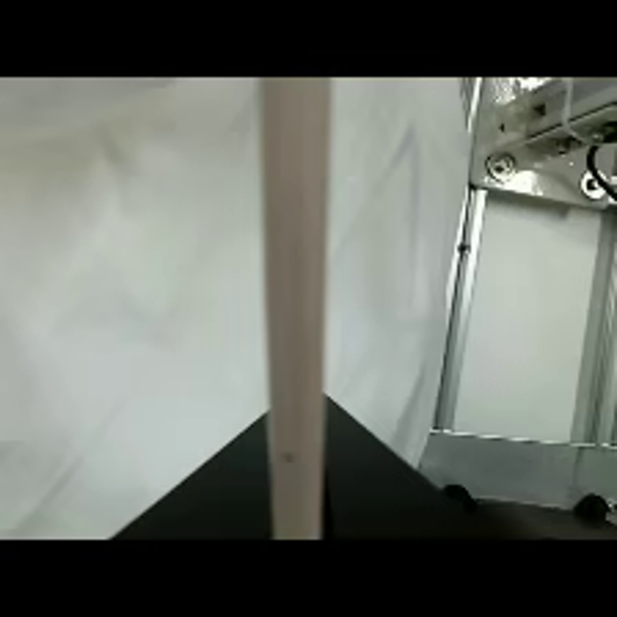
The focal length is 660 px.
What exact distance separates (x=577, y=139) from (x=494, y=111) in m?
0.053

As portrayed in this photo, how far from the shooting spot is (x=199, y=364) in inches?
10.04

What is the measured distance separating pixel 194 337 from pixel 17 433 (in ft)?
0.237

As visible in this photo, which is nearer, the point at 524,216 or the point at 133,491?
the point at 133,491

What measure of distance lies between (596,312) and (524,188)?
10.3 centimetres

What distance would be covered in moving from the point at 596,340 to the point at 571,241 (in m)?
0.070

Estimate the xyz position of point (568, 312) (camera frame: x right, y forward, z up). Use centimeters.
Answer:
(19.0, 44.7, 0.4)

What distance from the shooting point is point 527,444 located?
0.428m

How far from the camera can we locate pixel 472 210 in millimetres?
421

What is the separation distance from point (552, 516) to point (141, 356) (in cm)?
29.7

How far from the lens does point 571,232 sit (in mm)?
446

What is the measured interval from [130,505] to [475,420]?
0.259 m

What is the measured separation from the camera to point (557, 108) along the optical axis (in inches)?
15.33

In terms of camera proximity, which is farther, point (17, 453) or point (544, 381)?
point (544, 381)

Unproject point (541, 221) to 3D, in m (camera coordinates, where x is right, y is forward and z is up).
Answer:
(0.169, 0.441, 0.065)

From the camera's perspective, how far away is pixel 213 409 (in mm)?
255

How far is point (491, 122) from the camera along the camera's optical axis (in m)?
0.417

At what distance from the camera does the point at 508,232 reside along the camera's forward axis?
0.436m

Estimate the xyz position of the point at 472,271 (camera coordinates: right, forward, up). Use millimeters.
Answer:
(119, 427, 31)

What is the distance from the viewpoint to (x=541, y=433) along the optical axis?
44.4 centimetres
